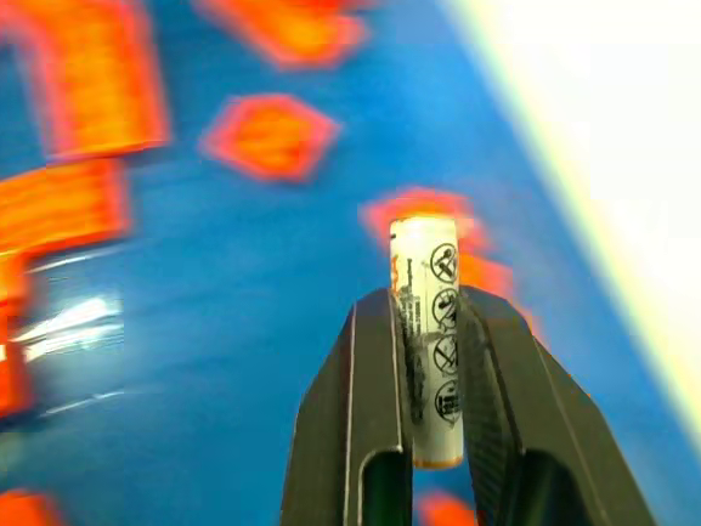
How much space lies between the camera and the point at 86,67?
0.189 m

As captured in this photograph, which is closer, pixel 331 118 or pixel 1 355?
pixel 1 355

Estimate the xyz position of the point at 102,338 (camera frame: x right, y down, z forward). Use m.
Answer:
(-0.084, 0.026, 0.162)

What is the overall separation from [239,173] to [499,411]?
0.492ft

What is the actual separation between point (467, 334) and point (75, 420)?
13.4 centimetres

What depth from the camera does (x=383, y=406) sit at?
0.208ft

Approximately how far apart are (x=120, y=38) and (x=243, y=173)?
0.079 meters

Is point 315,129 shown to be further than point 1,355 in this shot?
Yes

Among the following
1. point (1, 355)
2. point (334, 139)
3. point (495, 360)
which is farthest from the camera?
point (334, 139)

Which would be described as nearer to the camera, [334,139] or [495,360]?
[495,360]

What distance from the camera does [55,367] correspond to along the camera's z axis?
0.155 metres

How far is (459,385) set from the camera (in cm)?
8.6

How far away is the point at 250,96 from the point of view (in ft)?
0.658

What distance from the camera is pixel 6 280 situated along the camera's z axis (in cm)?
15.9

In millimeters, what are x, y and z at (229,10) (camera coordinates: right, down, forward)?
(-55, -114, 213)

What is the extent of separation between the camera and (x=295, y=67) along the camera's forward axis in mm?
209

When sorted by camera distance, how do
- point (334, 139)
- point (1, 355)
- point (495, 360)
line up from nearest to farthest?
point (495, 360) → point (1, 355) → point (334, 139)

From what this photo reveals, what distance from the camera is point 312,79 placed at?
8.22 inches

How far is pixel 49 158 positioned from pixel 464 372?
0.563ft

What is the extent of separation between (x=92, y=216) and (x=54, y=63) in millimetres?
68

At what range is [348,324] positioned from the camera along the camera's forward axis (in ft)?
0.263

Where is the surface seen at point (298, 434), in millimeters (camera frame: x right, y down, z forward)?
(-7, 23, 63)

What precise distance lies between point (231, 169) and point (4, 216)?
0.081m
